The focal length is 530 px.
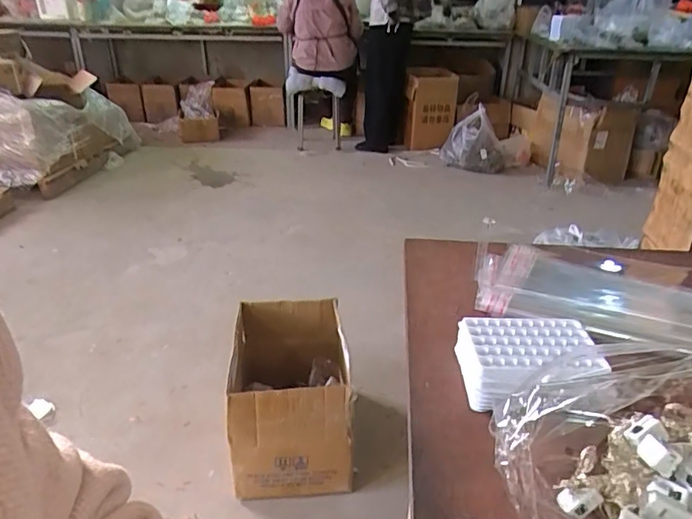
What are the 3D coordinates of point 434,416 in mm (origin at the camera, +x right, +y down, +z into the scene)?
(83, 146, 490)

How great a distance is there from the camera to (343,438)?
3.669ft

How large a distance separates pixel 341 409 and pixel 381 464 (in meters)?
0.288

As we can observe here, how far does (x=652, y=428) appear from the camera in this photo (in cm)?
40.1

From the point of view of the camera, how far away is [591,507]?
0.376m

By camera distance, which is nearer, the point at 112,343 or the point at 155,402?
the point at 155,402

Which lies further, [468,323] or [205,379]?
[205,379]

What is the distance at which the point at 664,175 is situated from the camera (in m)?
1.423

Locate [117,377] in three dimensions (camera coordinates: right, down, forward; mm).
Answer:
(-741, 382, 1707)

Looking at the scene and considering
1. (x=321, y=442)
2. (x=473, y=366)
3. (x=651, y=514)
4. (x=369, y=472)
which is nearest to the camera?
(x=651, y=514)

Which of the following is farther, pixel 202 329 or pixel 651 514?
pixel 202 329

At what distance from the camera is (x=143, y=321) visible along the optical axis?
193.5 centimetres

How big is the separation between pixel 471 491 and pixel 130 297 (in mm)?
1990

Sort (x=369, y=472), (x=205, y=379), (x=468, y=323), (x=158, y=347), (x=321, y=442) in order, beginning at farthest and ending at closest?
(x=158, y=347) > (x=205, y=379) > (x=369, y=472) > (x=321, y=442) > (x=468, y=323)

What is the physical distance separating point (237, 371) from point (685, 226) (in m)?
1.189

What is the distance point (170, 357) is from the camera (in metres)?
1.737

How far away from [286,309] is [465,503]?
106.8 cm

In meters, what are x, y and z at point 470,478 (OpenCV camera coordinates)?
(0.101, 0.176, 0.423)

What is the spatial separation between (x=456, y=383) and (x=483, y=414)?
45 millimetres

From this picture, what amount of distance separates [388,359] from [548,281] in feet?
3.553

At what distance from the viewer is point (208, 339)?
175.8cm

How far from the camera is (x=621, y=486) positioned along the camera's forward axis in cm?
37.8

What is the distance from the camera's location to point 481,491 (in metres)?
0.411
